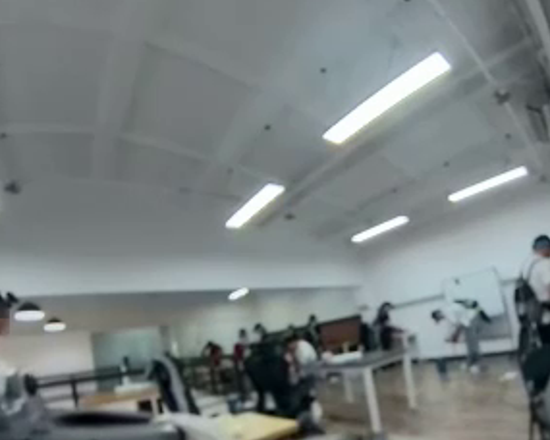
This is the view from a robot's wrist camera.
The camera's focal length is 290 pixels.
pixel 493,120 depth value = 3.18 meters
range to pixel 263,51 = 2.78 meters
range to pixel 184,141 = 3.96 meters
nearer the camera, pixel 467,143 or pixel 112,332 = Pixel 467,143
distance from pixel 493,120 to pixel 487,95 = 0.56 meters
